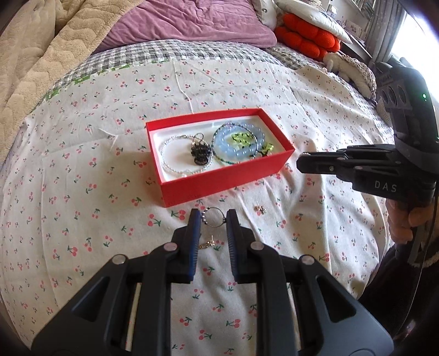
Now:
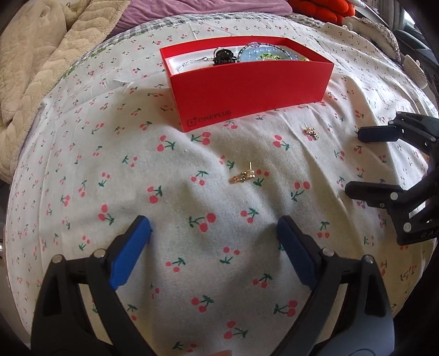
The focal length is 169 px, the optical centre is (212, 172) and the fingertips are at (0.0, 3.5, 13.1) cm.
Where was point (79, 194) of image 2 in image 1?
[86, 248]
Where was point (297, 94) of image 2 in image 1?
[255, 176]
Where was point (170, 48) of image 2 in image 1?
[155, 122]
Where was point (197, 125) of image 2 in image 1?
[175, 204]
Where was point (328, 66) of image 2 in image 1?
[287, 154]
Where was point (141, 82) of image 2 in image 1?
[125, 139]
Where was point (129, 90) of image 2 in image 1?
[115, 150]
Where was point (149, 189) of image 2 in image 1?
[145, 253]
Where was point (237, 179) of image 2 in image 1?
[202, 247]
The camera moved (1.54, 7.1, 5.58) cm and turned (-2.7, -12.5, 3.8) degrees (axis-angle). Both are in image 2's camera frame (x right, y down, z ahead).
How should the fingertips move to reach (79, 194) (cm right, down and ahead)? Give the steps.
Same point in image 1: (86, 248)
Lens distortion: too large to triangulate
Depth: about 12.0 cm
Right of the camera: about -12.3 cm
Down from the camera: about 2.0 cm
Offset = (right, down, depth) - fingertips = (-12.3, 2.0, 12.0) - (0.0, 3.5, 13.1) = (-12.3, -1.5, -1.1) cm
Between the fingers? no
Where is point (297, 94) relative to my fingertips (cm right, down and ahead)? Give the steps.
Same point in image 1: (255, 176)
Lens distortion: too large to triangulate
Depth: about 14.8 cm
Right of the camera: about 8.9 cm
Down from the camera: about -8.3 cm
Offset = (right, down, depth) - fingertips = (8.9, -8.3, 14.8) - (0.0, 3.5, 13.1) = (8.9, -11.8, 1.7) cm
Between the fingers? no
